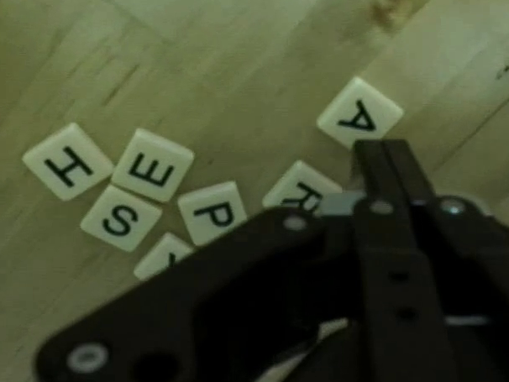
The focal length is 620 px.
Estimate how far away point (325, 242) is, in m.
0.123
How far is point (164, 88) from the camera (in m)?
0.173
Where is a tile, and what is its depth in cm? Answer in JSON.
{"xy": [154, 162], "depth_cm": 18.0}
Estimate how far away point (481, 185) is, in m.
0.200
